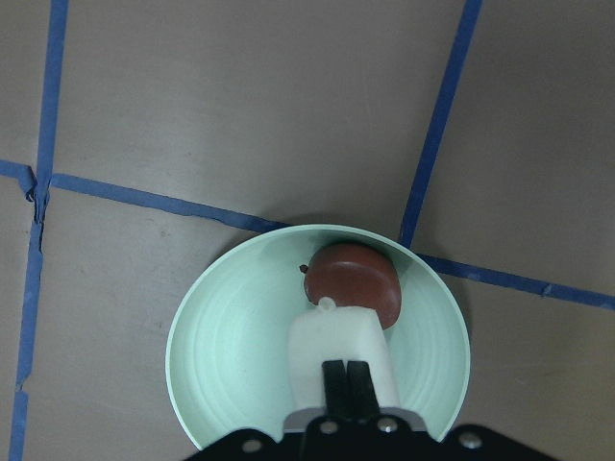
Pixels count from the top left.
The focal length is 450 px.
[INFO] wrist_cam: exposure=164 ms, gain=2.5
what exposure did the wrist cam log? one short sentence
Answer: The logged exposure was 164 ms.
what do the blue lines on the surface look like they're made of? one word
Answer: Tape
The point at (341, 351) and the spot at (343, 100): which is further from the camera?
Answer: The spot at (343, 100)
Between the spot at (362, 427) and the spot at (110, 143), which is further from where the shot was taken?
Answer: The spot at (110, 143)
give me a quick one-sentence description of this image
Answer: A black gripper is over a pale green round dish holding a dark reddish-brown object and a white object, on a grey surface marked with blue tape lines.
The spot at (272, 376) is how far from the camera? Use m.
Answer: 0.315 m
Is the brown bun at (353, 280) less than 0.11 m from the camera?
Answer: No
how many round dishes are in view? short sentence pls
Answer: There is one round dish in view.
